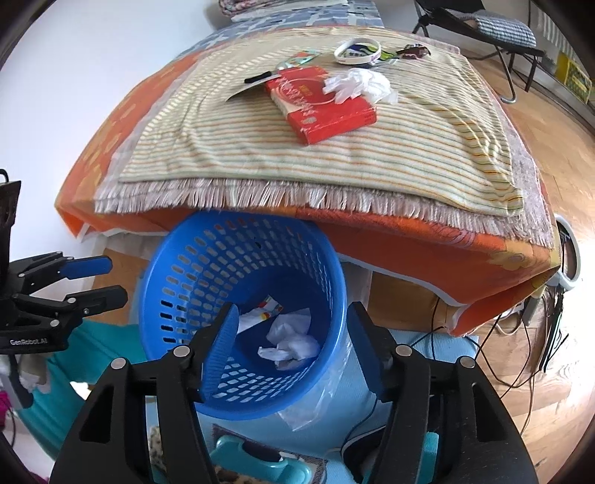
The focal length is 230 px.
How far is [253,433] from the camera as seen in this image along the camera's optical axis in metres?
0.36

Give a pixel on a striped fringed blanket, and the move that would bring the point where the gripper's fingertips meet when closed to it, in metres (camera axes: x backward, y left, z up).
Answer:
(298, 156), offset (-0.067, -0.004, 0.118)

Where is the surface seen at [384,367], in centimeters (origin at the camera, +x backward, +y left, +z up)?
(-6.6, -3.1, -4.1)

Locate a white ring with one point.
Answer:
[357,50]

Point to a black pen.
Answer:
(260, 77)

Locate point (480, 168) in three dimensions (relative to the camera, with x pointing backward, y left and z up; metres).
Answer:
(-0.161, -0.187, 0.078)

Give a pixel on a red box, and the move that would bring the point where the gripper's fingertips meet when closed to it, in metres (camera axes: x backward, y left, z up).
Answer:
[322, 104], offset (-0.062, -0.028, 0.175)

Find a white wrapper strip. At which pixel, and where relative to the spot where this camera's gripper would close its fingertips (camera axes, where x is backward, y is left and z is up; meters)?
(260, 315), offset (-0.291, 0.062, -0.093)

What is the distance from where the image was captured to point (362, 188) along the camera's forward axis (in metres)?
0.18

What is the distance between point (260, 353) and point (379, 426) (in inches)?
11.13

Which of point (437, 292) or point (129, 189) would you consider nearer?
point (129, 189)

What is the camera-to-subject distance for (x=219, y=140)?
0.767 ft

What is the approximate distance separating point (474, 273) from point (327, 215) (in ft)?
0.63

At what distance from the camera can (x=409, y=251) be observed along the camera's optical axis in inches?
8.80

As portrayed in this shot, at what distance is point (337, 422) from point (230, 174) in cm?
45.4

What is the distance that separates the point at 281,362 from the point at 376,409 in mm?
211

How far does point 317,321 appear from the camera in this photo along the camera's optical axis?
40.8cm

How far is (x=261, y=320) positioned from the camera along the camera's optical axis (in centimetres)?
41.1

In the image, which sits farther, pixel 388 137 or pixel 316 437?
pixel 316 437

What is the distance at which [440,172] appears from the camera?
166 mm

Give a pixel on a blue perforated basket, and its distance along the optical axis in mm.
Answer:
(179,290), 306 mm

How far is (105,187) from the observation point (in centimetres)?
28.7

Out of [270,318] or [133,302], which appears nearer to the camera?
[270,318]
